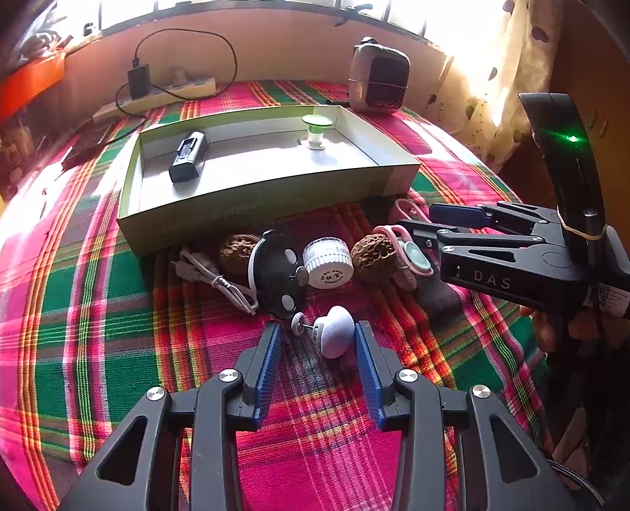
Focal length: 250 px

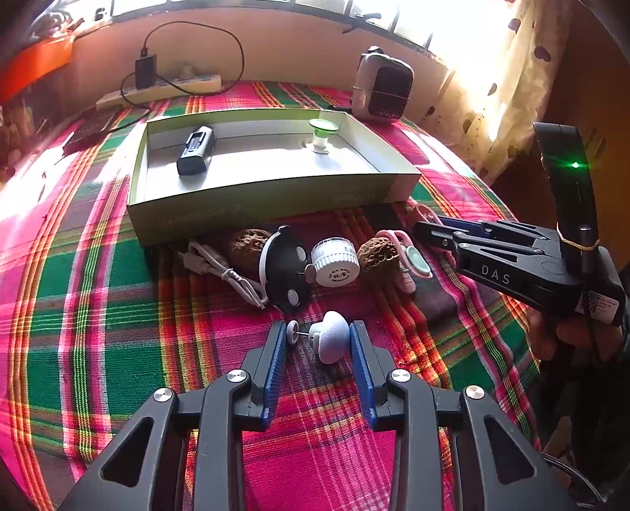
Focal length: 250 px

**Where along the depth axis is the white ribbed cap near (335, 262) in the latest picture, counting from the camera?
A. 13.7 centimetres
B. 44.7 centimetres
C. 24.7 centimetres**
A.

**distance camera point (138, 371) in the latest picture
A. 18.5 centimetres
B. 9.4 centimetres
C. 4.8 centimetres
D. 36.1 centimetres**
B.

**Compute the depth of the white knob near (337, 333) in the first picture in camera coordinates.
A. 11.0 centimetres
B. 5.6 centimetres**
A.

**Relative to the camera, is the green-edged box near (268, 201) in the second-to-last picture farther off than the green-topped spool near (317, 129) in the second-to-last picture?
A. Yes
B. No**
B.

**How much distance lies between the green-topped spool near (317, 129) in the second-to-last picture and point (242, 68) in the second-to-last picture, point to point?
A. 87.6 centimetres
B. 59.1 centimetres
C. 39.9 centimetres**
C.

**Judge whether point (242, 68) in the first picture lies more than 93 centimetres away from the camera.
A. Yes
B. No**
B.

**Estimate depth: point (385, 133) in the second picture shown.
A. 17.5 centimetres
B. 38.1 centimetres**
B.

